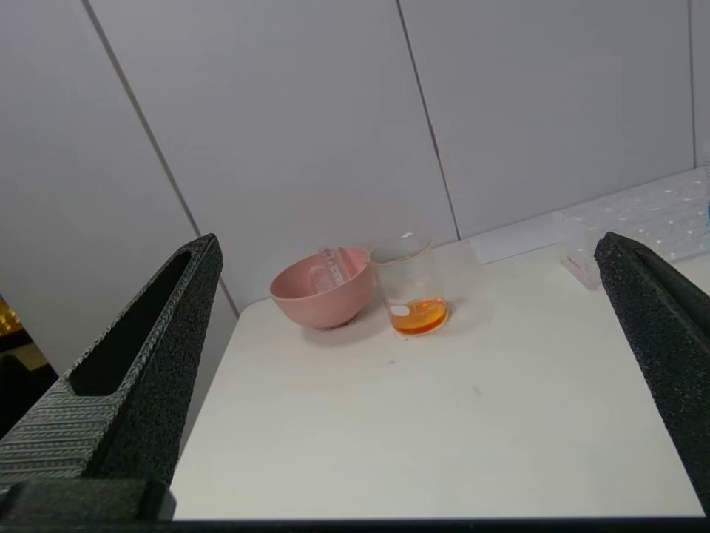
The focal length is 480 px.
Less than 2000 mm between the lens and point (321, 195)?
(A) Yes (B) No
Answer:
(A) Yes
Less than 800 mm between the lens and point (682, 215)?
(A) Yes (B) No
Answer:
(A) Yes
Less than 2000 mm between the lens and point (94, 276)?
(A) No (B) Yes
Answer:
(B) Yes
Less than 400 mm between the lens and point (72, 182)?
(A) No (B) Yes
Answer:
(A) No
